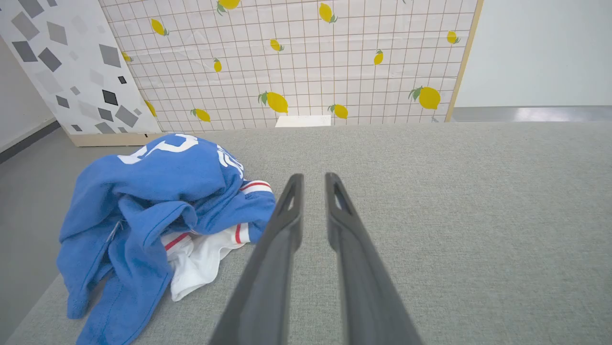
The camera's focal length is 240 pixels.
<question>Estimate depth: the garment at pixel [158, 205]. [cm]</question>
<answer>19.8 cm</answer>
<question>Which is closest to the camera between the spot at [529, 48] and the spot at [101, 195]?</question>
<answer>the spot at [101, 195]</answer>
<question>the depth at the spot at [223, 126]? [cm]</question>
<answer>103.1 cm</answer>
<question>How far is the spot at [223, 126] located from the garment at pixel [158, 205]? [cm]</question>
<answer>88.9 cm</answer>
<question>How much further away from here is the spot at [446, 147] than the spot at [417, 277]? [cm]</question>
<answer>14.7 cm</answer>
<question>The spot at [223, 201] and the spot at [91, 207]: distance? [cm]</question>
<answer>11.4 cm</answer>
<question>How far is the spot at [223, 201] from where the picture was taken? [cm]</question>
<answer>24.3 cm</answer>
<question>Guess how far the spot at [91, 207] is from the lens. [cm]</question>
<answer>20.3 cm</answer>
